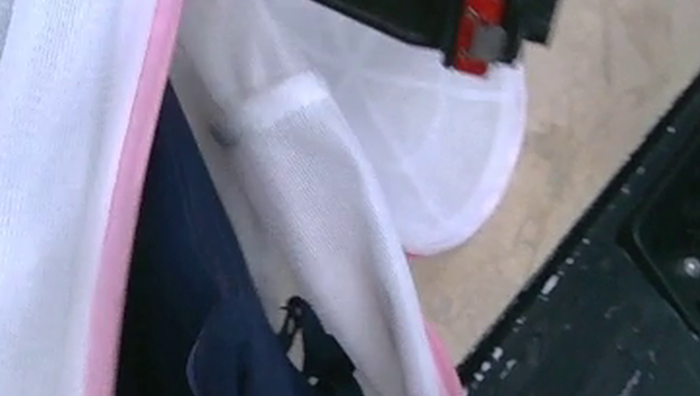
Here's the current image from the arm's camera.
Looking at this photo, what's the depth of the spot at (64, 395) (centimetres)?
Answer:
14.7 centimetres
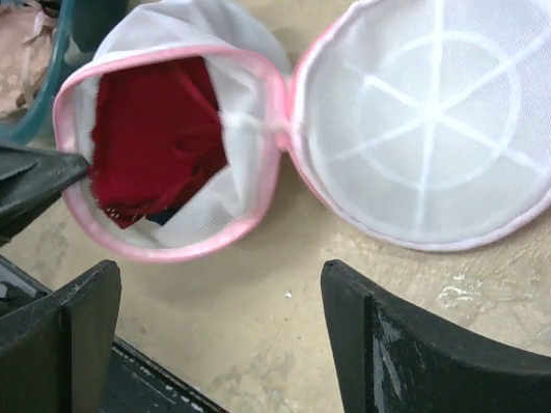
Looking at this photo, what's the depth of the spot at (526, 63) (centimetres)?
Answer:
24.8 centimetres
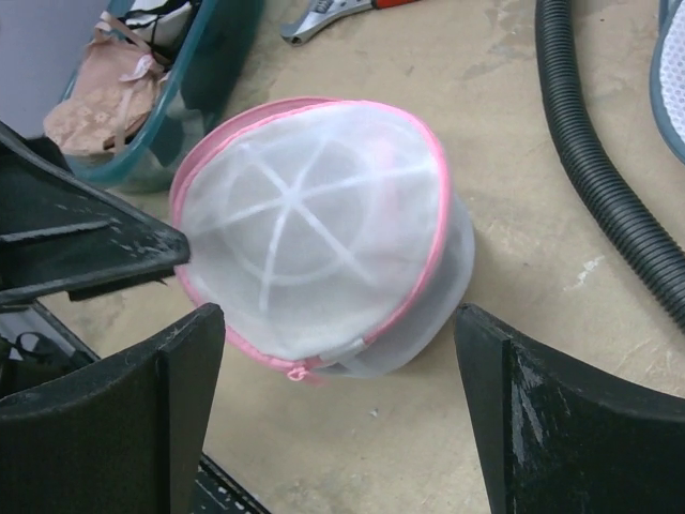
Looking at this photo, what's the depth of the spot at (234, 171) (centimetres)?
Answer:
26.1 centimetres
